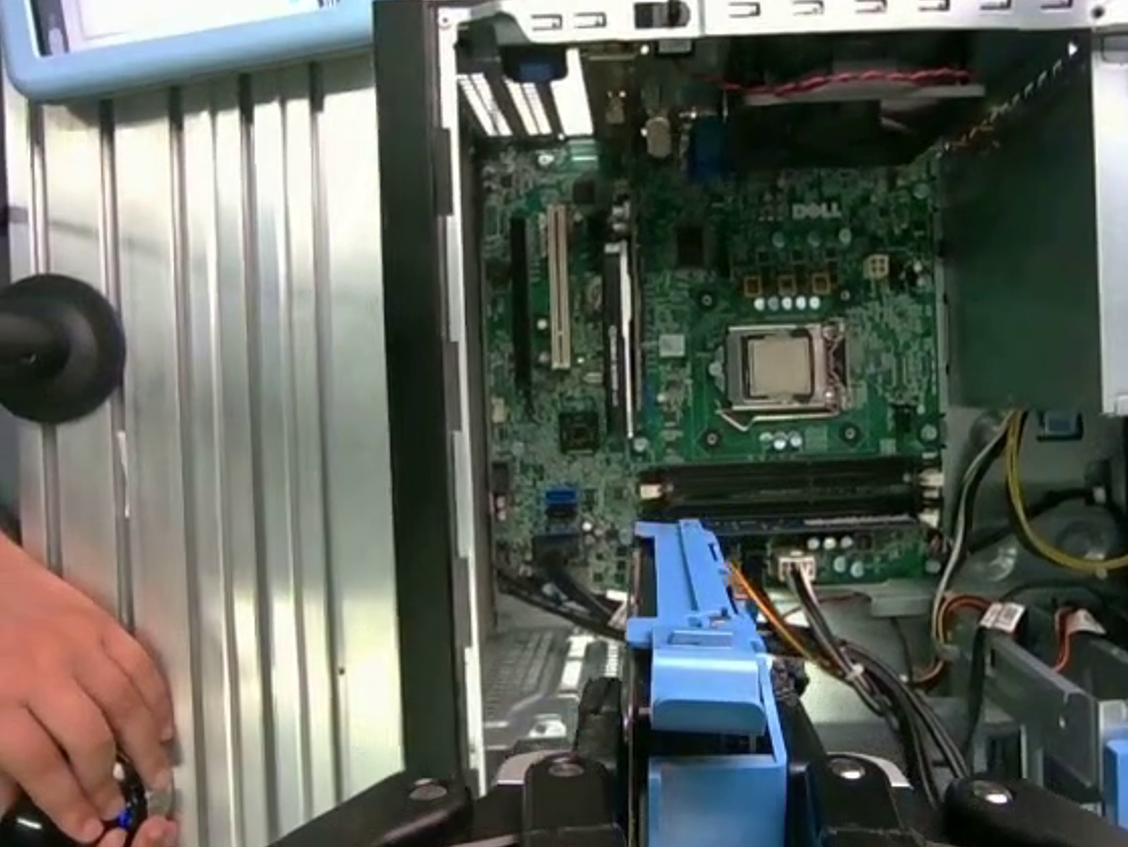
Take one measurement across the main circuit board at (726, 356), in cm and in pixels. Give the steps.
Physical size ~ 24.2 cm
Opposite edges: (488, 366), (937, 349)
Apparent size = sqrt((937 - 488)**2 + (366 - 349)**2) = 449 px
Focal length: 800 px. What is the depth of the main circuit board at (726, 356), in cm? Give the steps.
Distance from the camera = focal length * physical size / apparent size = 800 * 24.2 / 449 = 43.1 cm
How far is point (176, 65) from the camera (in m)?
0.418
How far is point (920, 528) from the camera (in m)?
0.433
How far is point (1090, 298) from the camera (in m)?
0.298
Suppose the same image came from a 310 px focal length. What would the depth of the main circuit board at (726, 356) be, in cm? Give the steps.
Distance from the camera = focal length * physical size / apparent size = 310 * 24.2 / 449 = 16.7 cm
